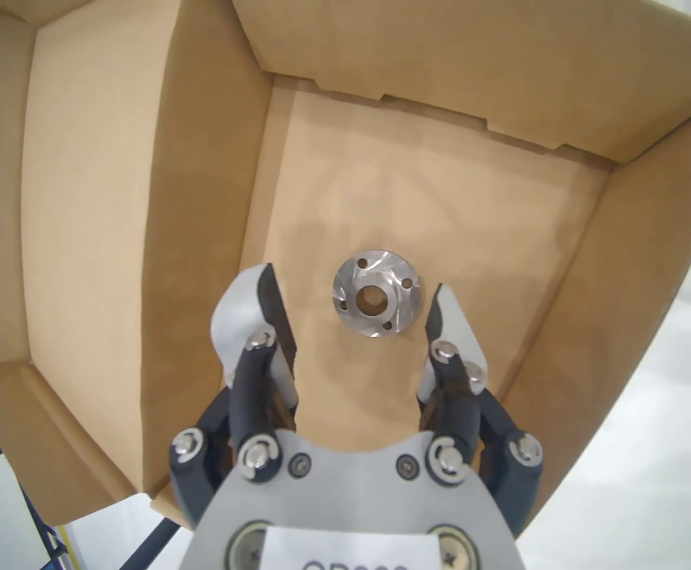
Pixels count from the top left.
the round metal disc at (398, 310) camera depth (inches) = 6.3
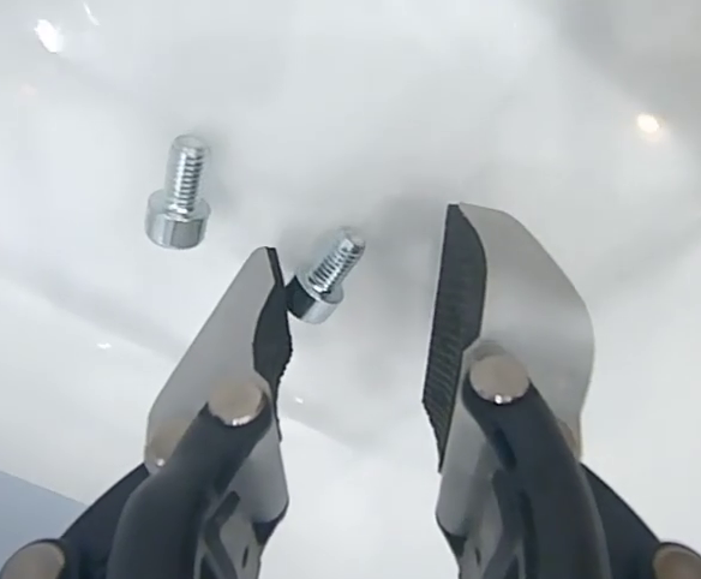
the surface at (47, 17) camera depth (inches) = 4.6
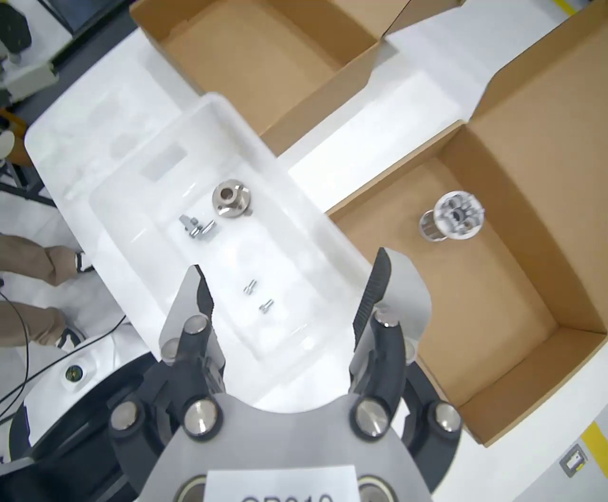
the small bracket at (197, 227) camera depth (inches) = 12.8
